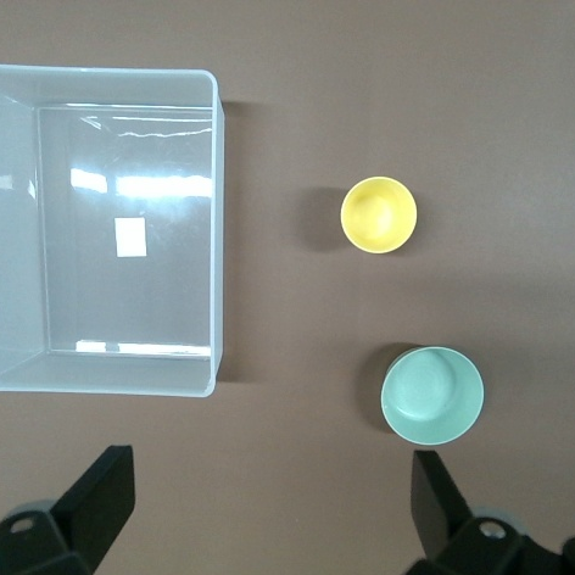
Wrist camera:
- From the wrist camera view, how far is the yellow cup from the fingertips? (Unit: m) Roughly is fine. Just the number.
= 0.44
